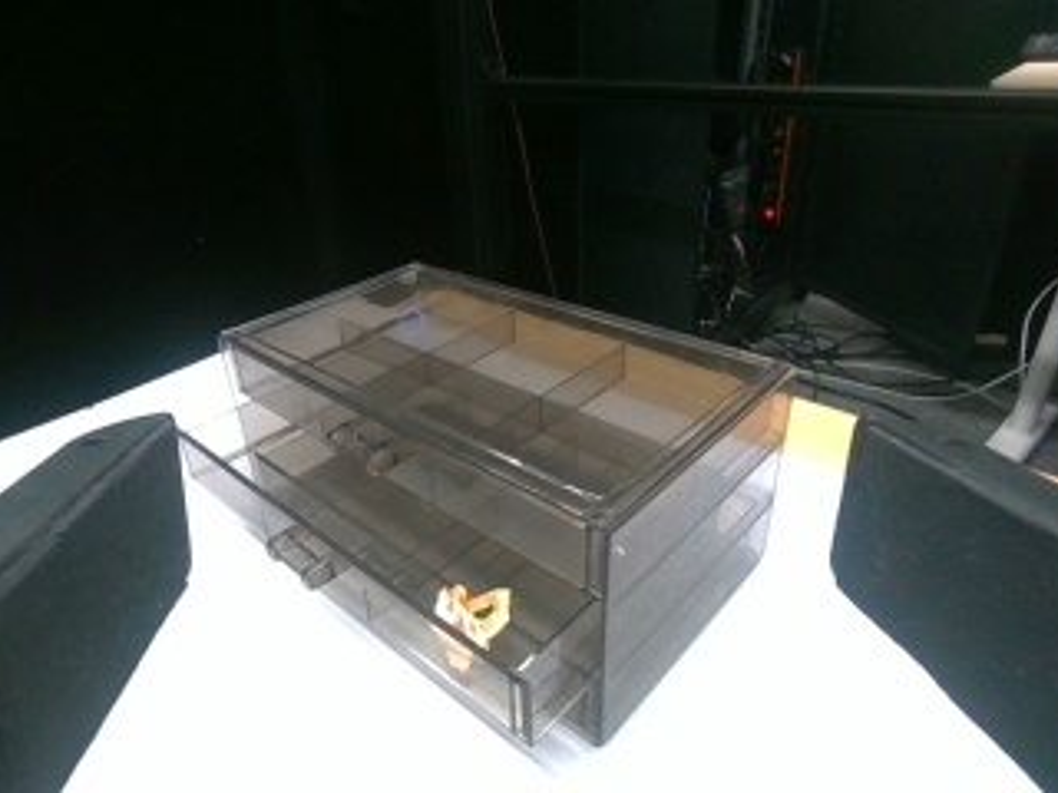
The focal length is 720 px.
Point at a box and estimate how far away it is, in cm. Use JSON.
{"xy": [487, 454], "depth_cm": 25.2}
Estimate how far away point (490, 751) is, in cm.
26.7
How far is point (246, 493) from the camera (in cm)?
31.9
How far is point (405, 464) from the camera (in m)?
0.28
